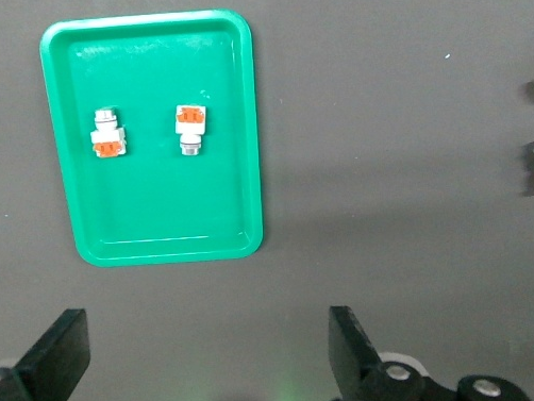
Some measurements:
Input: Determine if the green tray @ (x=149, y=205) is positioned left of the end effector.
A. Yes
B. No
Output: A. Yes
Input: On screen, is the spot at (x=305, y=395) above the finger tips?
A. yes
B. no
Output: B. no
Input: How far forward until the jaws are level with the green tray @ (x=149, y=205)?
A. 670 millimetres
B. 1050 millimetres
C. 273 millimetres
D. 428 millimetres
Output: D. 428 millimetres
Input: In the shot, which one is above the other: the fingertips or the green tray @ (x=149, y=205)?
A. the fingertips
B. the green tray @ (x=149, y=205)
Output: B. the green tray @ (x=149, y=205)
